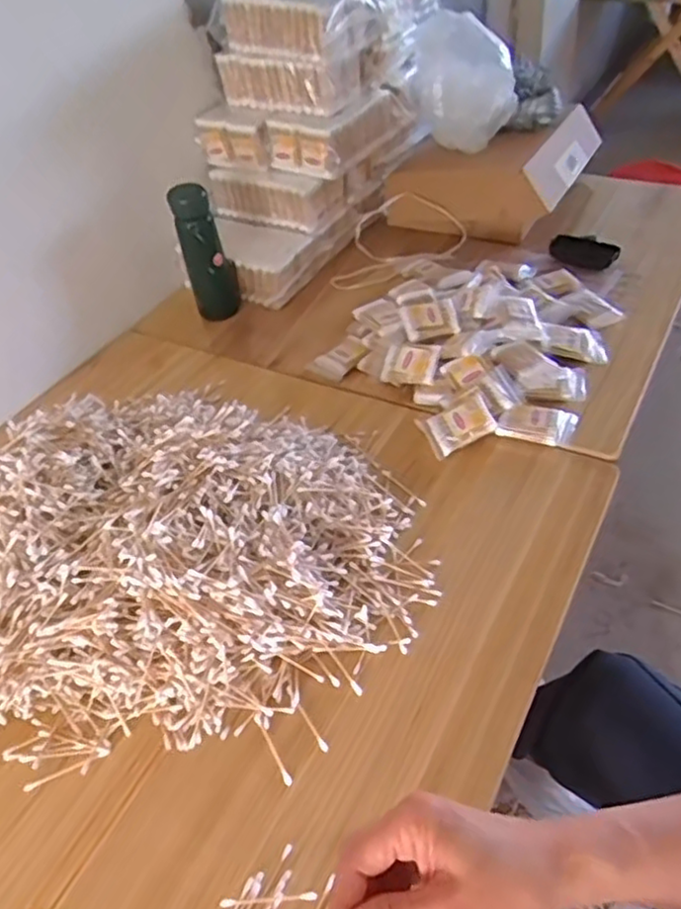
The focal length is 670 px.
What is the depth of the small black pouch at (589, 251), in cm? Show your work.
Edges: (548, 248), (619, 257)
True size: about 12.4 cm
Apparent size = sqrt((619 - 548)^2 + (257 - 248)^2) = 72 px
Distance = focal length * true size / apparent size = 670 * 12.4 / 72 = 115.4 cm
